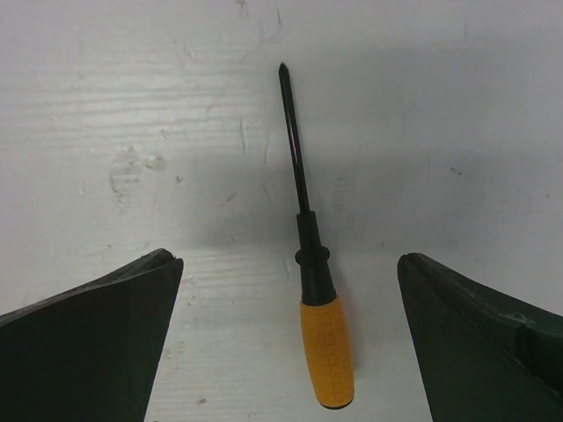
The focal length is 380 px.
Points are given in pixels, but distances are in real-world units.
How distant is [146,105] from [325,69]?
7.9 cm

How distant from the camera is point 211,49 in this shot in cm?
16.1

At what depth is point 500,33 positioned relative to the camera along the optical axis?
15.8 cm

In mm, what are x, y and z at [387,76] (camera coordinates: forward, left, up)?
(163, -46, 58)

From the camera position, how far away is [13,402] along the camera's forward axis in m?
0.07

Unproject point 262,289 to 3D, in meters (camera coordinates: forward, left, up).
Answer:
(0.189, 0.009, -0.039)

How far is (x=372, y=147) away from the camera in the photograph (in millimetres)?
171

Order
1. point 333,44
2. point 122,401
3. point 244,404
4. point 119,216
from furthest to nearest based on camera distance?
point 244,404 > point 119,216 > point 333,44 > point 122,401

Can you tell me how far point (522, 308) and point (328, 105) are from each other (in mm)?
111

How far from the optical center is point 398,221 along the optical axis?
7.08 inches

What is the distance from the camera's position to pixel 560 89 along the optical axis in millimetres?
163

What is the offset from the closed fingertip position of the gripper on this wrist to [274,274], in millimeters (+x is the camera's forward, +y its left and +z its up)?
(38, 6, -13)

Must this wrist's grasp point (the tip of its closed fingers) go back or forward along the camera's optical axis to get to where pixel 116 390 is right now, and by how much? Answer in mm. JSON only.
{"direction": "back", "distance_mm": 49}

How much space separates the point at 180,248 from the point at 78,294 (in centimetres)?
8.9

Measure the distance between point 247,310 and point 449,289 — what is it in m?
0.11

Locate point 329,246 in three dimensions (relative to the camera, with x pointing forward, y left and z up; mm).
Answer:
(183, -23, -17)

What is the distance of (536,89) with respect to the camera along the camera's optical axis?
163 mm

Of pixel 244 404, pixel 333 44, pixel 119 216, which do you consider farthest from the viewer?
pixel 244 404

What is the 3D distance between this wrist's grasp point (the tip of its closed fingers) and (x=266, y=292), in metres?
0.05

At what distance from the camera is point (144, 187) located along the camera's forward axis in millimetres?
177

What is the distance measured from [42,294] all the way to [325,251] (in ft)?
0.46

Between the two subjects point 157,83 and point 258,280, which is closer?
point 157,83

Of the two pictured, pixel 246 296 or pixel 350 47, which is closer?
pixel 350 47

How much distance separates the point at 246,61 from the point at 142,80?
0.04 m

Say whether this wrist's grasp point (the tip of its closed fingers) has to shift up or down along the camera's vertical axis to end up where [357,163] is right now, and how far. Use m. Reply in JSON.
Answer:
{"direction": "up", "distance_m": 0.040}

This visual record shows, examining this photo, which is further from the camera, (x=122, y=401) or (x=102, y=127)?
(x=102, y=127)

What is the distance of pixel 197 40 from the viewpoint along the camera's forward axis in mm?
160
